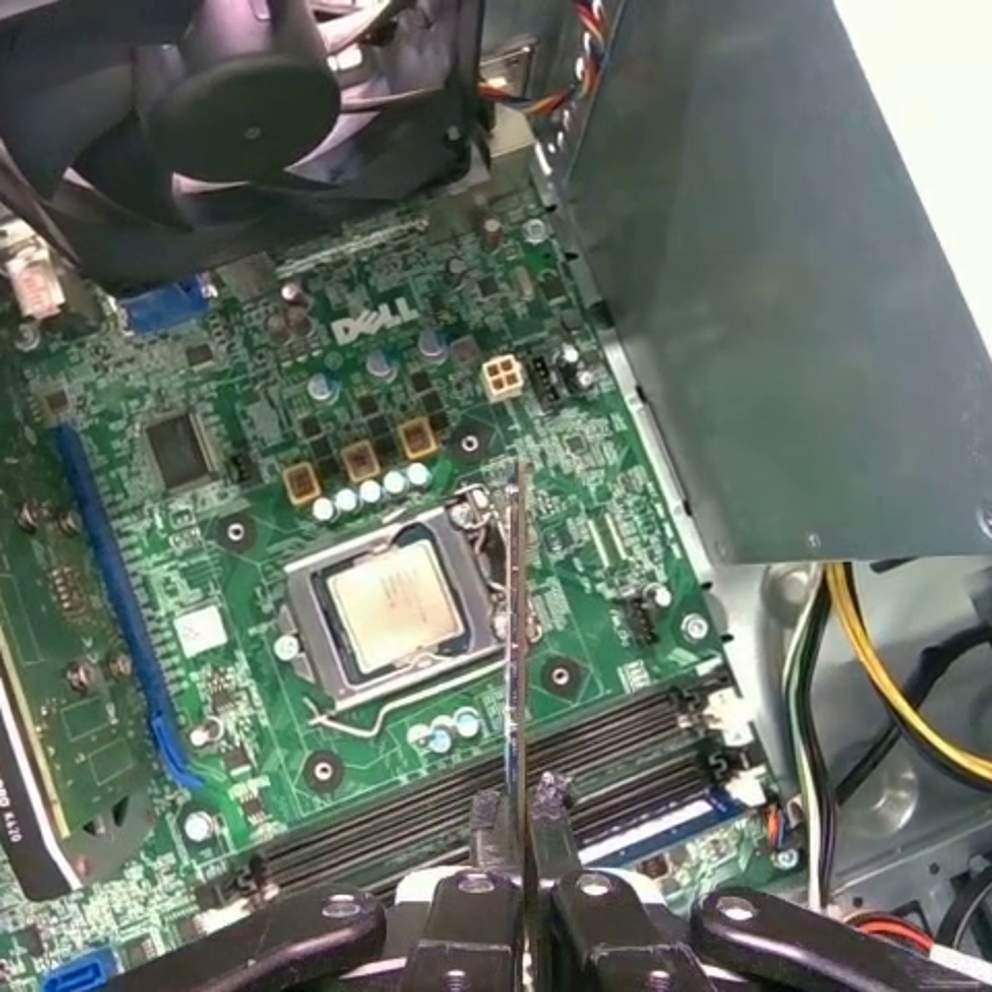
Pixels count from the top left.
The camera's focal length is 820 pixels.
<question>Direction check: does moving the CPU socket to the power supply box located at (844, 267) mean going left or right in the image?
A: left
B: right</question>
<answer>B: right</answer>
<question>Against the fan, is the power supply box located at (844, 267) down or up in the picture?
A: up
B: down</question>
<answer>B: down</answer>
<question>Determine if the power supply box located at (844, 267) sits right or left of the fan in the picture.
A: right
B: left</question>
<answer>A: right</answer>
<question>Is the CPU socket too big across to fit between gripper fingers set to 3 cm?
A: Yes
B: No</question>
<answer>A: Yes</answer>
<question>To end up at the CPU socket, does the fan have to move farther from the camera or closer to it?
A: farther
B: closer</question>
<answer>A: farther</answer>
<question>Assuming the fan stays put, should the CPU socket be carried down or up in the picture to reach it?
A: down
B: up</question>
<answer>B: up</answer>
<question>If the robot picked up the power supply box located at (844, 267) and carried it to the CPU socket, would that object end up farther from the camera or closer to it than where it started?
A: farther
B: closer</question>
<answer>A: farther</answer>
